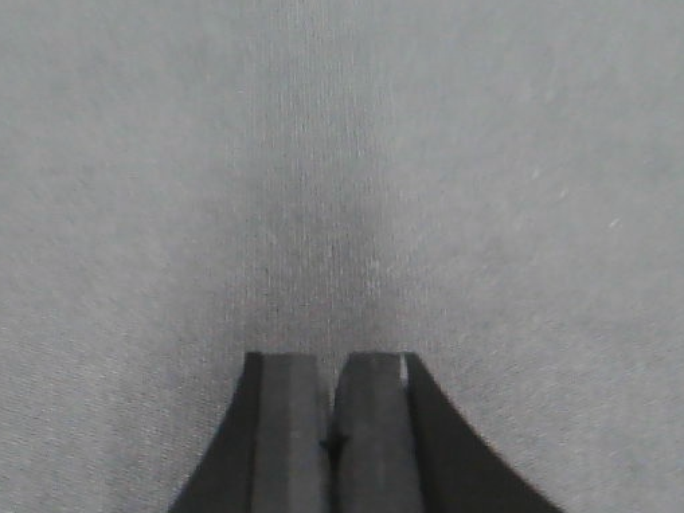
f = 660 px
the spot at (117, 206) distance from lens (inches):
12.9
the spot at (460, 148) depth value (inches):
13.6
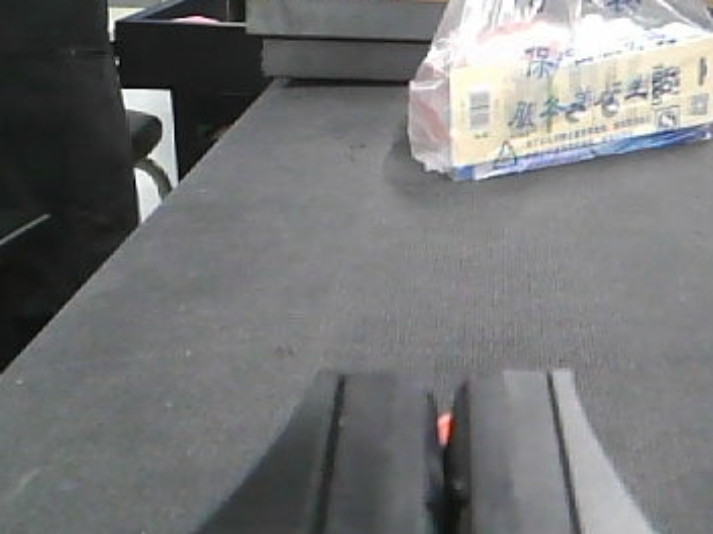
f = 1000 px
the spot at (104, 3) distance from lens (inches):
39.3
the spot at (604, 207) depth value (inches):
24.5
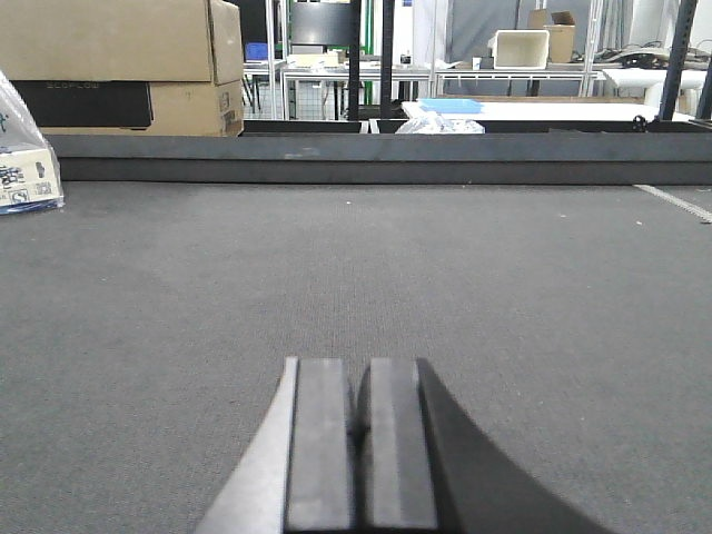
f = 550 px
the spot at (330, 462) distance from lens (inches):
3.3
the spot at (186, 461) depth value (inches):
12.6
